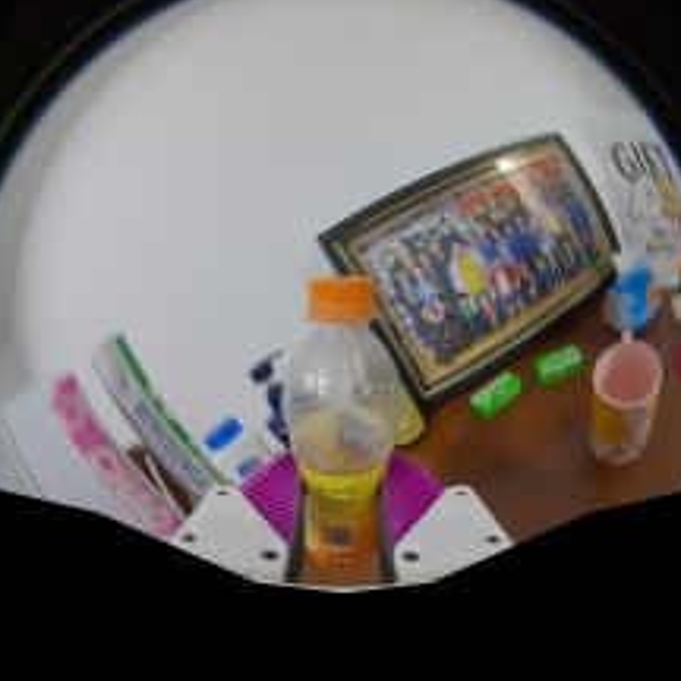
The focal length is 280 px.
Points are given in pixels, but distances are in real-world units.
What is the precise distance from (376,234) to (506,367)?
32.4 cm

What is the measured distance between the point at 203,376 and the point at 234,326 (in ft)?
0.530

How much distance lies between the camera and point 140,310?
1.851 feet

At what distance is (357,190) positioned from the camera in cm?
46.0

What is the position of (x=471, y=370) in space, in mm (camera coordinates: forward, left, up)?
(433, -224, -51)

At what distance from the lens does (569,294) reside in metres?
0.381

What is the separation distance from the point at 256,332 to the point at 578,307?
25.87 inches

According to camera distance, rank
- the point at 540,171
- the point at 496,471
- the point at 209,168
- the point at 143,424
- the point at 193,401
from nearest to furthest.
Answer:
the point at 496,471
the point at 143,424
the point at 540,171
the point at 209,168
the point at 193,401

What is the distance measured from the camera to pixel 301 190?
46.9 centimetres

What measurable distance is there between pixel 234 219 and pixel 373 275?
12.14 inches

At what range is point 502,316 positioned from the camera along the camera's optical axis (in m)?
0.415

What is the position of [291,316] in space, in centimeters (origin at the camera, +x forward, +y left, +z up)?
(53.9, 9.7, 4.7)

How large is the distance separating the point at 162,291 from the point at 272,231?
1.020ft

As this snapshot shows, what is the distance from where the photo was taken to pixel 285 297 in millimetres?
529

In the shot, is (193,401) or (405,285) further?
(193,401)

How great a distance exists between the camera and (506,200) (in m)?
0.381

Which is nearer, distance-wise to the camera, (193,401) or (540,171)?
(540,171)

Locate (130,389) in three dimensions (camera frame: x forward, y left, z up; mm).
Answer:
(285, 283, -65)

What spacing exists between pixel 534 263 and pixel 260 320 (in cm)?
54.4

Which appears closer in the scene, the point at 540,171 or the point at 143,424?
the point at 143,424

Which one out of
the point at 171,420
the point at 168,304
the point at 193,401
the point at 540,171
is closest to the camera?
the point at 171,420

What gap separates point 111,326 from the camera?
58.5 centimetres

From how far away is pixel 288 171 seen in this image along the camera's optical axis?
0.459 m
